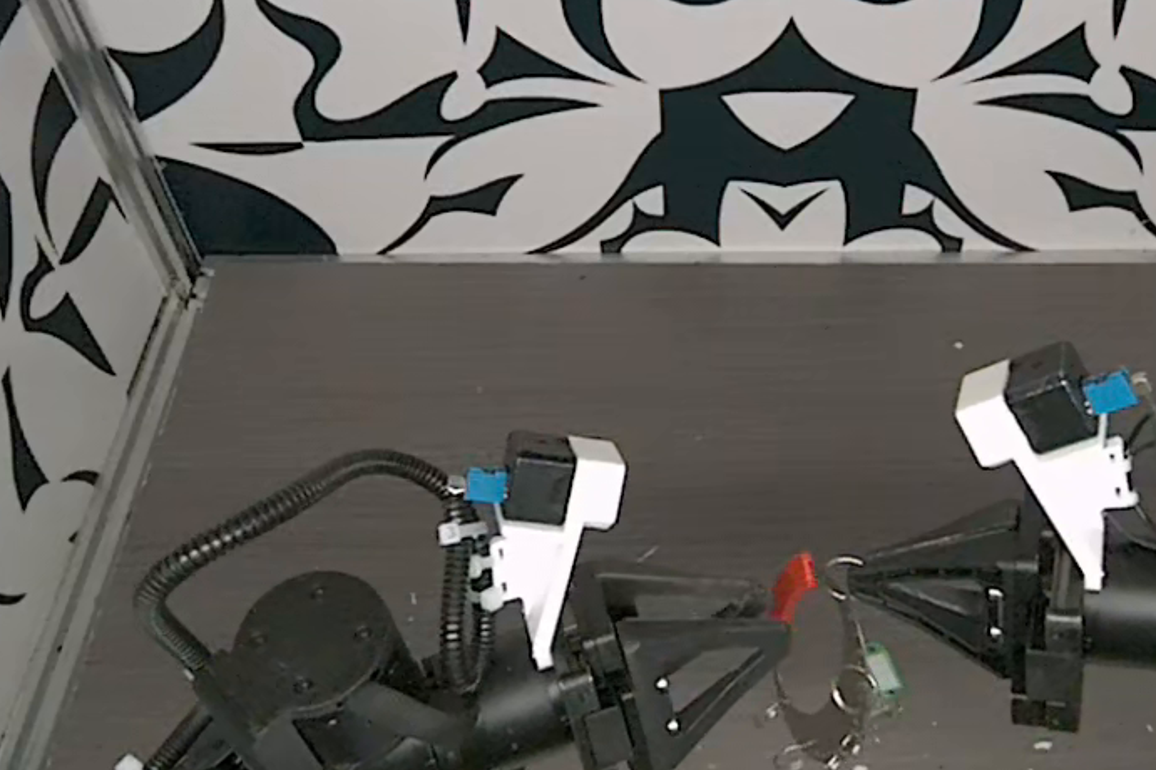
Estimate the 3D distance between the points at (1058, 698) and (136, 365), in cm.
101.3
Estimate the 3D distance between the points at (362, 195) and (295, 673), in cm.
84.3
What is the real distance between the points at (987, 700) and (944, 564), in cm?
45.8
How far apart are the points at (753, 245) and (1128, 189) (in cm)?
36.9
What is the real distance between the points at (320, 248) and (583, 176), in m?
0.282
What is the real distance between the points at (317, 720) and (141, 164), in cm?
87.8
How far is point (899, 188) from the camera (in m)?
1.223
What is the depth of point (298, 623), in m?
0.467
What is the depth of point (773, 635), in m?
0.548
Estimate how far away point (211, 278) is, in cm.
124.4
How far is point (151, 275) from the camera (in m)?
1.248
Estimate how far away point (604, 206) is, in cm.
122.8
